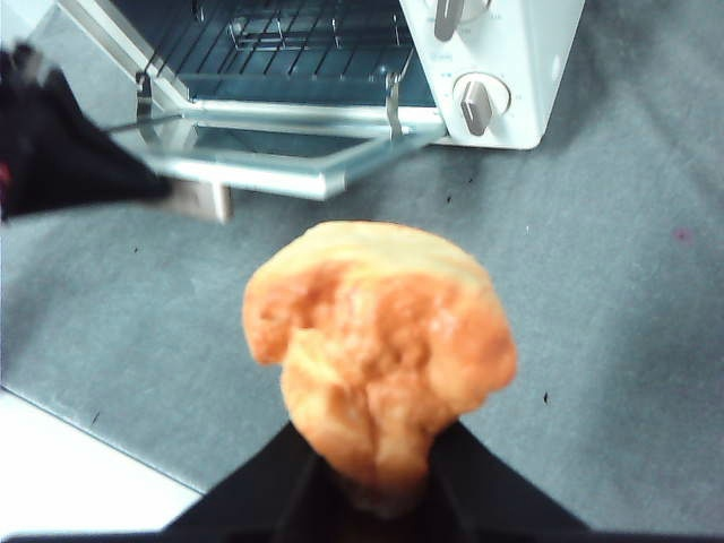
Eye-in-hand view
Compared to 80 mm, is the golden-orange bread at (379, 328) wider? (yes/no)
No
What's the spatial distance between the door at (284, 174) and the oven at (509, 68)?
144 mm
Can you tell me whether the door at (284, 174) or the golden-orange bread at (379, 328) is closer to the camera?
The golden-orange bread
